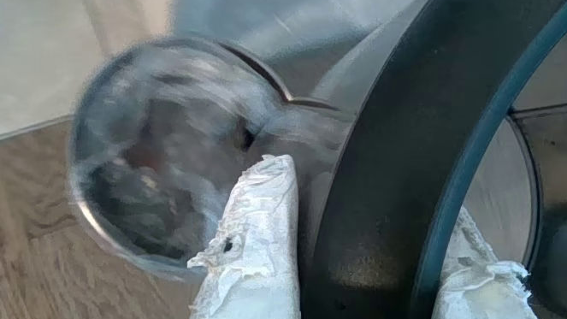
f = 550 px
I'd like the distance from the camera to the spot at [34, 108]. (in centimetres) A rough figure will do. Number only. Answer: 73
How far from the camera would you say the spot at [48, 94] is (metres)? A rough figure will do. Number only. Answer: 0.74
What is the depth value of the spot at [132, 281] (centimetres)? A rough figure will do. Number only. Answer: 73
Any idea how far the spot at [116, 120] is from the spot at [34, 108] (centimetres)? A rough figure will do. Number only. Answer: 32
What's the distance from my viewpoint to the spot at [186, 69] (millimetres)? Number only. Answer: 481
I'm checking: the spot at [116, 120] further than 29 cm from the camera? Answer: Yep
